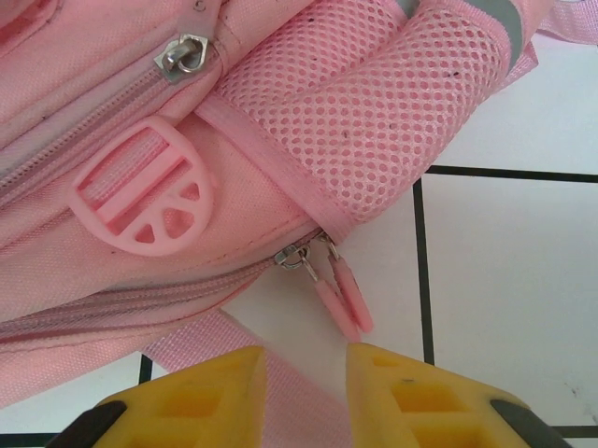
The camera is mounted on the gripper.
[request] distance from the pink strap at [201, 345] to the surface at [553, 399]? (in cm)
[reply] Roughly 12.9cm
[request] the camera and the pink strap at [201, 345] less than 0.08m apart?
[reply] Nope
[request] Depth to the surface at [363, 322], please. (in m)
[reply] Roughly 0.127m
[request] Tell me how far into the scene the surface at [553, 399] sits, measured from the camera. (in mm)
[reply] Roughly 133mm
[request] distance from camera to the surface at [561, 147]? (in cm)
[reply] Roughly 16.1cm
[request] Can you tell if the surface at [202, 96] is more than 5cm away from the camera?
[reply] Yep
